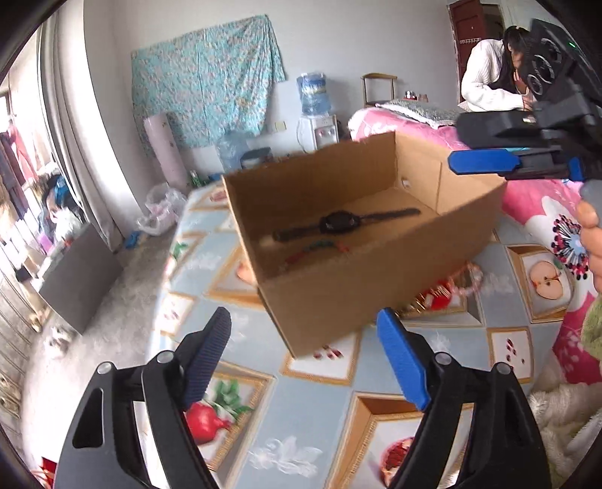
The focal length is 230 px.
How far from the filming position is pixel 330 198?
37.8 cm

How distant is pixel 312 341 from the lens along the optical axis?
195 mm

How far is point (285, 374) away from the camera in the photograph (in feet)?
0.66

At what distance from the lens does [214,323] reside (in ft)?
0.32

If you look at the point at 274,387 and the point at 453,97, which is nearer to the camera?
the point at 274,387

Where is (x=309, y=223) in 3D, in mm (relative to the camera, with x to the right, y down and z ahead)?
(13, -48, 369)

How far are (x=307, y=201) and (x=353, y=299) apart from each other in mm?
229

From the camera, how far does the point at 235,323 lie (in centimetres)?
25.2

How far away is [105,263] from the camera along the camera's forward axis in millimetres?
1049

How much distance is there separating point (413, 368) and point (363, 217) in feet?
0.99

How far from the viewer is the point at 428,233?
0.16m

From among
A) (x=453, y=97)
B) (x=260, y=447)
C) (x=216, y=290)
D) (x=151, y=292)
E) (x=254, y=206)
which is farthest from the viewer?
(x=453, y=97)

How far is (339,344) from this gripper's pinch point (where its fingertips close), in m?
0.11

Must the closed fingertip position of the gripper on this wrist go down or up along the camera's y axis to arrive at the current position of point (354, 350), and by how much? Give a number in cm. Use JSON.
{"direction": "down", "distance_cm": 5.9}

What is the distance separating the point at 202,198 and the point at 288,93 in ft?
5.63

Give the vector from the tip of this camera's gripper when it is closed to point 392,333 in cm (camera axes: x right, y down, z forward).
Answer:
(4.1, 0.1, -3.6)

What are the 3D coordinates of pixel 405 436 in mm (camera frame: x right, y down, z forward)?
(86, 153, 133)

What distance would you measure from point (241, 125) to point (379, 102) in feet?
4.29

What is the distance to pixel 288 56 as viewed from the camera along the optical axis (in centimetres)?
146.4

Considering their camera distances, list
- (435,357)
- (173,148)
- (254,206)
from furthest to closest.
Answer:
(173,148) > (254,206) > (435,357)

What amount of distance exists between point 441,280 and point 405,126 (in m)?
0.65

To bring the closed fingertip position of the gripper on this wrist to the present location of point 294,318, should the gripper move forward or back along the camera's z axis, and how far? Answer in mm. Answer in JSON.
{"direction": "forward", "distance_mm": 30}

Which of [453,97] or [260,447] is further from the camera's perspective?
[453,97]

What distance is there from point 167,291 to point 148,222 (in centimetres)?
136.7

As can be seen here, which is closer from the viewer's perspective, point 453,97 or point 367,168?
point 367,168

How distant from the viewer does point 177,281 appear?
321 mm

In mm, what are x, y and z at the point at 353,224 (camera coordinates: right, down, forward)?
(76, -42, 335)
